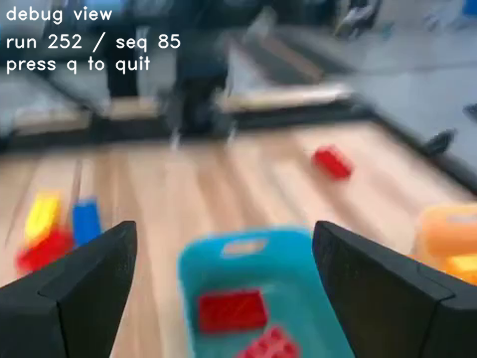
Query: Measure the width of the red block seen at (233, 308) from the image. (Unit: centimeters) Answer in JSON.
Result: {"answer_cm": 3.5}
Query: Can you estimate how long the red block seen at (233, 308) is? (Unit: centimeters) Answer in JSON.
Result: {"answer_cm": 6.5}
